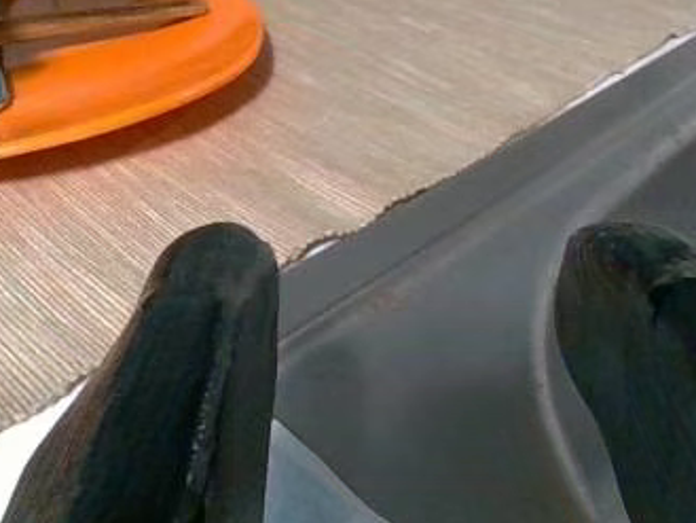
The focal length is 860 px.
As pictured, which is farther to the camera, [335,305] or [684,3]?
[684,3]

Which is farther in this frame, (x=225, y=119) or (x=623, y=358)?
(x=225, y=119)

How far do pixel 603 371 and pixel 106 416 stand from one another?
0.054 m

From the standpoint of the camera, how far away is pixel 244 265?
0.306ft

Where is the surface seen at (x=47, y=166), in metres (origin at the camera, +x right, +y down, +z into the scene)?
(-0.086, -0.028, 0.239)

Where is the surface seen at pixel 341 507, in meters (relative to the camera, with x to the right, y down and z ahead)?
(-0.001, 0.042, 0.151)

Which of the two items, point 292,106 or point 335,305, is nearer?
point 335,305

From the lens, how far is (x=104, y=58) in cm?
28.8

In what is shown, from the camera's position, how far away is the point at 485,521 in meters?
0.151

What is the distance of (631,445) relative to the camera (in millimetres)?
87

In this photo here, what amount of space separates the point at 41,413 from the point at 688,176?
0.223 meters

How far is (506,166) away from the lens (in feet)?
0.814

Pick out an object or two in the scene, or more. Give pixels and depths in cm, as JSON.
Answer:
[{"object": "plate", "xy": [106, 87], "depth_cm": 26.5}]

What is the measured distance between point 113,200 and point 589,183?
136 mm

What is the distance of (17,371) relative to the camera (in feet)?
0.578

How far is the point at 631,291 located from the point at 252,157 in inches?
6.99

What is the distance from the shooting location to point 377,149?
25.6 centimetres

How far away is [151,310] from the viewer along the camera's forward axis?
0.270ft
